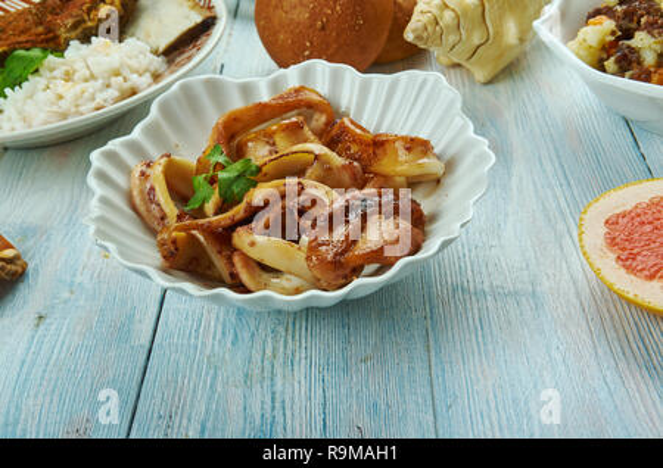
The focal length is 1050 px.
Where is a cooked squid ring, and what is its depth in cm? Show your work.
Location: (255, 203)
Edges: (170, 230), (329, 187)
Span in the image = sqrt((329 - 170)**2 + (230 - 187)**2) = 165 px
Real span ~ 7.0 cm
Depth = focal length * real span / span in the image = 1050 * 7.0 / 165 = 44.5 cm
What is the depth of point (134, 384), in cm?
43.5
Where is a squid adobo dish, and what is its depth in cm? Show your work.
Location: (288, 199)
Edges: (137, 211), (441, 178)
Span in the image = sqrt((441 - 137)**2 + (211 - 178)**2) = 306 px
Real span ~ 13.2 cm
Depth = focal length * real span / span in the image = 1050 * 13.2 / 306 = 45.3 cm
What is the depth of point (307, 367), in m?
0.438
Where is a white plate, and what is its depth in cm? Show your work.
Location: (346, 96)
Edges: (93, 190), (485, 140)
Span in the image = sqrt((485 - 93)**2 + (190 - 140)**2) = 395 px
Real span ~ 18.9 cm
Depth = focal length * real span / span in the image = 1050 * 18.9 / 395 = 50.2 cm
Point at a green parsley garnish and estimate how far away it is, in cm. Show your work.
Location: (226, 180)
Edges: (186, 206), (254, 164)
Span in the image = sqrt((254 - 186)**2 + (206 - 164)**2) = 80 px
Real span ~ 3.5 cm
Depth = focal length * real span / span in the image = 1050 * 3.5 / 80 = 45.9 cm
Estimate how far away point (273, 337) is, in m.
0.451
